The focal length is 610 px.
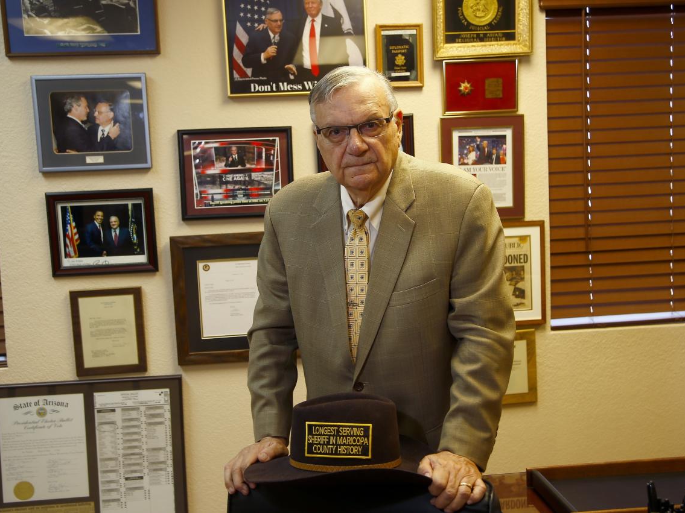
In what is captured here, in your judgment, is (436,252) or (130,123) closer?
(436,252)

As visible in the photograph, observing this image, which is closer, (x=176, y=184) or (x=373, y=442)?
(x=373, y=442)

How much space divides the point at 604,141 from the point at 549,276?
594mm

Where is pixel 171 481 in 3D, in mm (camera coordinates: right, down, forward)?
(-650, 859, 2316)

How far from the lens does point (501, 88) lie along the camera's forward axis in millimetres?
2301

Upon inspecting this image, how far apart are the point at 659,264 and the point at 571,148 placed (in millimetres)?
615

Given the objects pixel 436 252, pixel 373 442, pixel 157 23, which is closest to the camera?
pixel 373 442

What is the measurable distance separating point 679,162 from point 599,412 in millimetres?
1071

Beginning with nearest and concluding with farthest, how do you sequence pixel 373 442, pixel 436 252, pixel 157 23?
pixel 373 442
pixel 436 252
pixel 157 23

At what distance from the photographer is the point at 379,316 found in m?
1.34

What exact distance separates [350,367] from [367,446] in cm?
28

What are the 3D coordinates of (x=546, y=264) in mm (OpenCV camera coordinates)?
(801, 33, 2409)

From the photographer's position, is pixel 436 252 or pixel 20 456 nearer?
pixel 436 252

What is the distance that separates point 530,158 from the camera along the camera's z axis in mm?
2365

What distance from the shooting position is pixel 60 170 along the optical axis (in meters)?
2.18

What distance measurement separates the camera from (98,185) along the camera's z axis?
2225 millimetres

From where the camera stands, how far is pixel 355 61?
7.38ft

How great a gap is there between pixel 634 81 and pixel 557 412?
1.36 m

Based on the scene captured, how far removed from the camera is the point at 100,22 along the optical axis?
7.06ft

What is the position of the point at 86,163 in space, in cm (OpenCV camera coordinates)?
(-92, -34, 219)

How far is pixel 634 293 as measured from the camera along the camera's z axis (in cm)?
254

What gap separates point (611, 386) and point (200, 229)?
174 centimetres

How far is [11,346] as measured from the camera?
7.33 ft
